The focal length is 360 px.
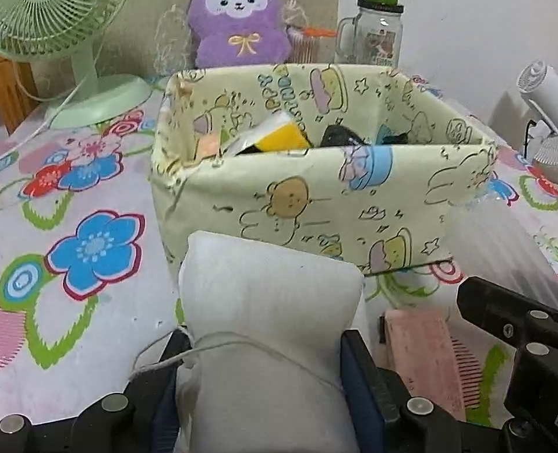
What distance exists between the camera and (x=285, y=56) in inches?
19.22

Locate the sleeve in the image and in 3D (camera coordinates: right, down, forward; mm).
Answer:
[505,250], at (90, 8, 122)

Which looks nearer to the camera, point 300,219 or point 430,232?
point 300,219

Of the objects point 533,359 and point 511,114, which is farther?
point 511,114

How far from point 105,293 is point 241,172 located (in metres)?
0.137

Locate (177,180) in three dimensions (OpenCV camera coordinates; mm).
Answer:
(-43, -20, 147)

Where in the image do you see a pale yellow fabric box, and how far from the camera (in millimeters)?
(318, 197), 169 millimeters

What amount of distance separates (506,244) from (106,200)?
0.299 m

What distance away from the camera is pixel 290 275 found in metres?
0.117

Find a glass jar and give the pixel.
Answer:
[374, 28]

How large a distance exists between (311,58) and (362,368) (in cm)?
54.2

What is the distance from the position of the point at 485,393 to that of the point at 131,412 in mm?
191

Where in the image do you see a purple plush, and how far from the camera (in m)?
[237,17], 0.440 m

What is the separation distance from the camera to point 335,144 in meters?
0.277

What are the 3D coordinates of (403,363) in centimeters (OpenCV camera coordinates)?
(6.8, 7.3, 17.6)

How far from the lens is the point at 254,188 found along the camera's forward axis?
0.158m

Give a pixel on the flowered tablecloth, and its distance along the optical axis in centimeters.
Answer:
[56, 302], 20.8 centimeters

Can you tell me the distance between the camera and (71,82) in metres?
0.529

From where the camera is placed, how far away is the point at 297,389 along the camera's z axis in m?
0.087

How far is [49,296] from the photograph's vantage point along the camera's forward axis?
0.211m

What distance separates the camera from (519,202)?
0.309m
